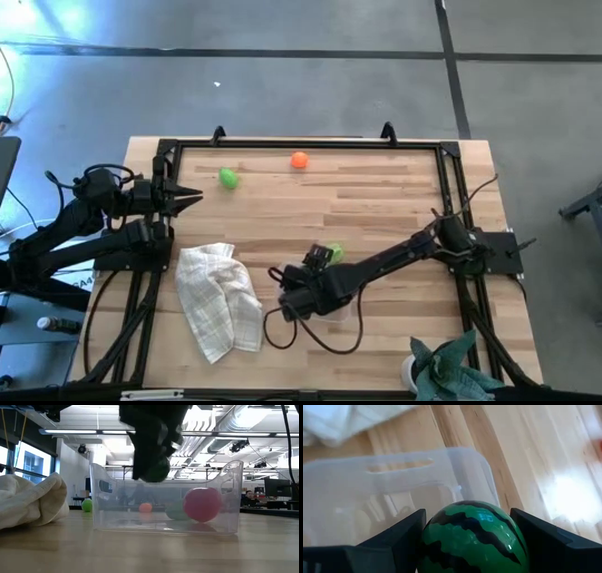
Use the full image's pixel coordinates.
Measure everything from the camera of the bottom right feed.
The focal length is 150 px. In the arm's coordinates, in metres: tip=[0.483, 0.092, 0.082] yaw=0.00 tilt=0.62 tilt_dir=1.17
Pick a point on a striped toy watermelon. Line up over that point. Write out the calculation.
Striped toy watermelon: at (473, 533)
Spot straight below the gripper: (470, 516)
Offset right in the picture ~ -0.013 m
Offset up in the picture ~ -0.009 m
Picture right, in the arm's axes = (cos(yaw), sin(yaw)) = (cos(0.00), sin(0.00)) = (1.000, 0.000)
Picture up, in the arm's axes = (-sin(yaw), cos(yaw)) = (0.000, 1.000)
Move = offset right * picture right + offset up * picture up = -0.013 * (1.000, 0.000) + (-0.009) * (0.000, 1.000) = (-0.013, -0.009) m
Target = tip + move = (0.483, 0.092) + (-0.013, -0.009) = (0.470, 0.083) m
Distance to move = sqrt((-0.013)**2 + (-0.009)**2) = 0.016 m
Lined up to begin with (within 0.02 m)? 0.016 < 0.02, so yes
